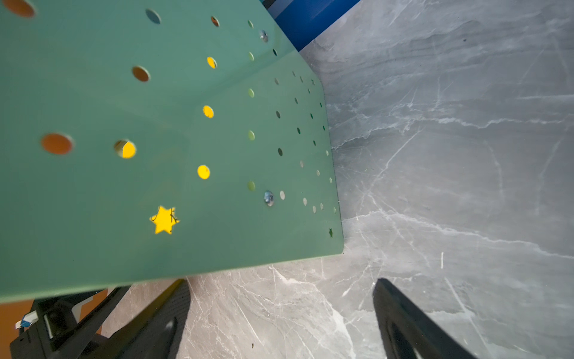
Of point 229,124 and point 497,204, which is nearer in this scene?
point 229,124

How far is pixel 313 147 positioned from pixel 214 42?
4.59 inches

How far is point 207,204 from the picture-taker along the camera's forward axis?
86 mm

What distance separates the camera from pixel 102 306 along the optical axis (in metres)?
0.192

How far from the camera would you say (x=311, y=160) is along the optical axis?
0.605 ft

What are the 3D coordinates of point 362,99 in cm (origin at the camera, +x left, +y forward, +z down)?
(-9.4, 23.0, -8.0)

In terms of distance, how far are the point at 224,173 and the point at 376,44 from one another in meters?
0.241

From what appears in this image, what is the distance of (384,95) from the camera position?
0.707 ft

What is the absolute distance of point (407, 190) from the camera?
0.599ft

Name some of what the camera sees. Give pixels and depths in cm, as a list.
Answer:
- hole-dotted side panel (155, 108): 7.6 cm

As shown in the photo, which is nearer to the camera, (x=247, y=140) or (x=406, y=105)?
(x=247, y=140)

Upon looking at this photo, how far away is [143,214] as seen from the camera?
0.214 feet

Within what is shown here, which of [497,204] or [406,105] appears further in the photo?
[406,105]

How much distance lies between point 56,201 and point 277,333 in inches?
9.87

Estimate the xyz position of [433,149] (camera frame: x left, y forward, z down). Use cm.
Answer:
(-13.6, 17.7, -2.0)

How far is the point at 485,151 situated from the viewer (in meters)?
0.156

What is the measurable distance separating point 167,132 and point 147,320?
6.2 cm

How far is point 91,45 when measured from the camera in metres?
0.064
